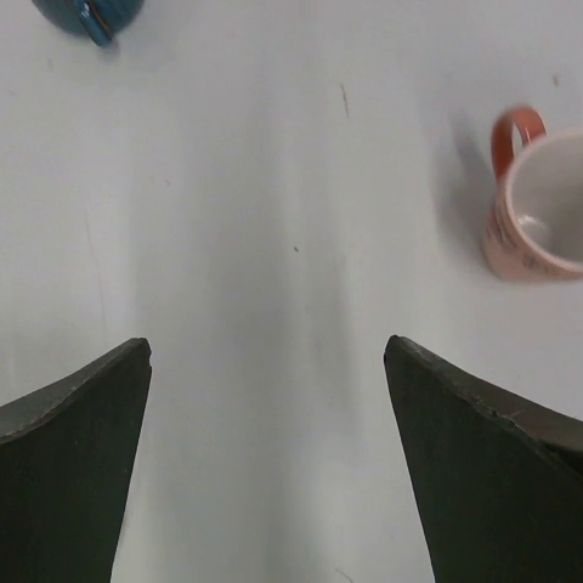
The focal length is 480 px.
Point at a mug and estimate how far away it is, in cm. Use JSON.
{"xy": [571, 218], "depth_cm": 27.2}
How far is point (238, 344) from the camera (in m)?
0.315
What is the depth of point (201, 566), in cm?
29.5
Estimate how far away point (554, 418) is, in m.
0.084
